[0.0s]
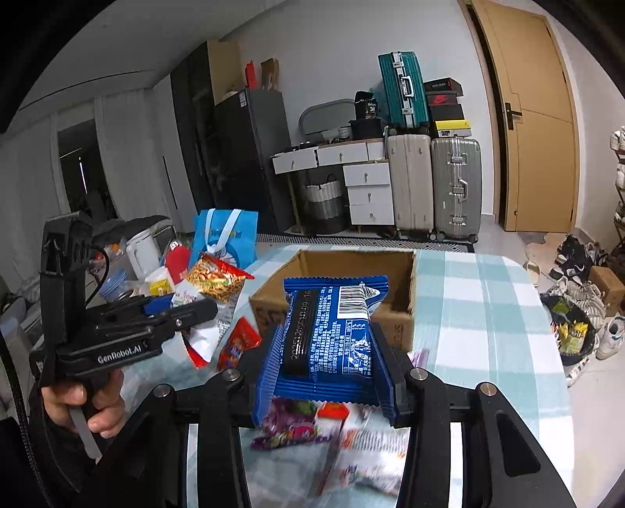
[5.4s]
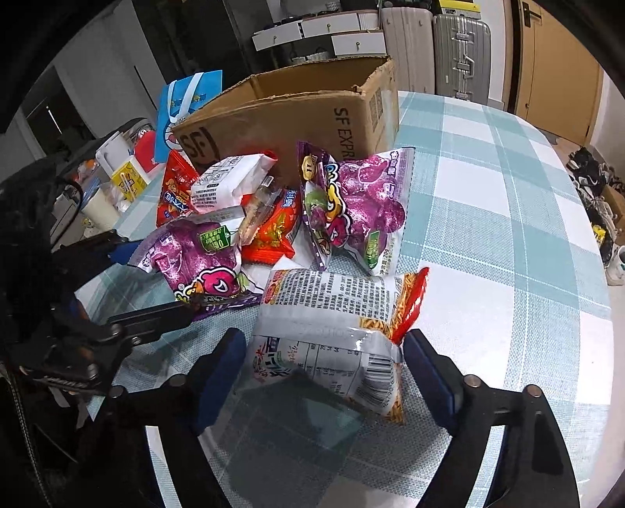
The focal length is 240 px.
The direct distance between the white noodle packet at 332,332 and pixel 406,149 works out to 0.13 metres.
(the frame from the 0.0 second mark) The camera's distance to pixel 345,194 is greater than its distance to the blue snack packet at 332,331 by 2.07 metres.
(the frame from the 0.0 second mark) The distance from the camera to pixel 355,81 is 1.81 metres.
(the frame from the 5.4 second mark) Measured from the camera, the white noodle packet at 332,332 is 0.11 metres away.
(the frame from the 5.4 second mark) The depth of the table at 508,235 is 0.18 metres.
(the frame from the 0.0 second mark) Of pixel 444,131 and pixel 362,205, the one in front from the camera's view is pixel 444,131.
